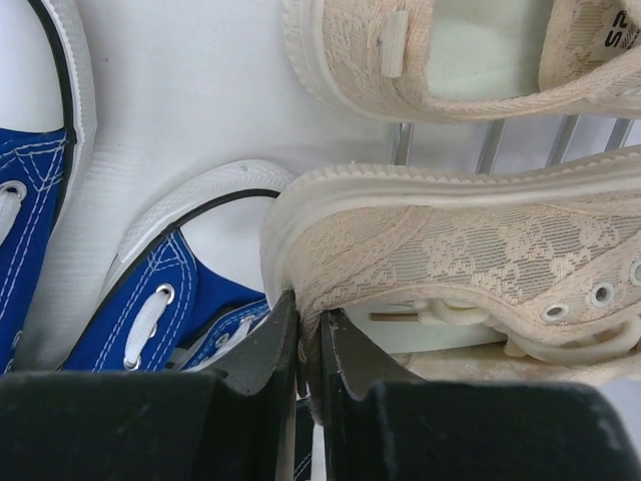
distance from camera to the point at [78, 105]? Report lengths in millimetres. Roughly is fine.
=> 137
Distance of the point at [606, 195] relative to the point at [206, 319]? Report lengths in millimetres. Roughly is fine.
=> 169
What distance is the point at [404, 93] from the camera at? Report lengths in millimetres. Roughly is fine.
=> 111
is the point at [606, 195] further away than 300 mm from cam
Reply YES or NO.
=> NO
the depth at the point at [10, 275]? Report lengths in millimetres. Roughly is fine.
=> 143
